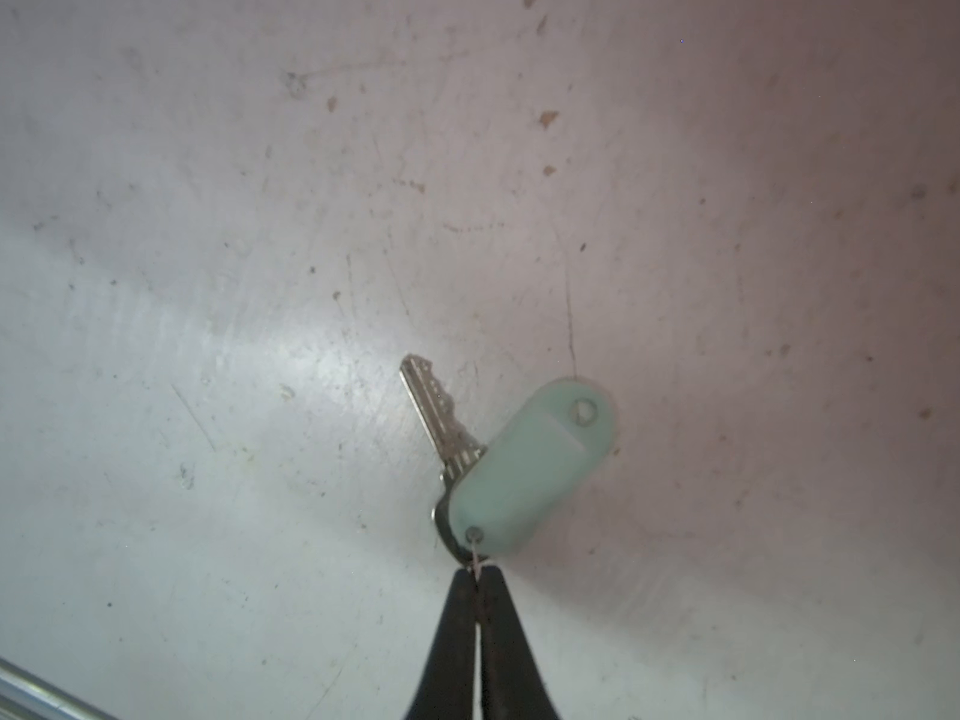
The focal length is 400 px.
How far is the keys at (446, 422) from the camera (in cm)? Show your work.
Physical span ≈ 3.1 cm
Opposite edges: (420, 356), (466, 471)
Span in the image = √((466 − 420)² + (471 − 356)²) = 124 px
Depth = focal length × physical span ÷ span in the image = 400 × 3.1 ÷ 124 = 10.0 cm
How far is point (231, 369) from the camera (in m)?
0.106
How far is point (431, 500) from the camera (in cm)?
10.8
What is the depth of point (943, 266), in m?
0.083
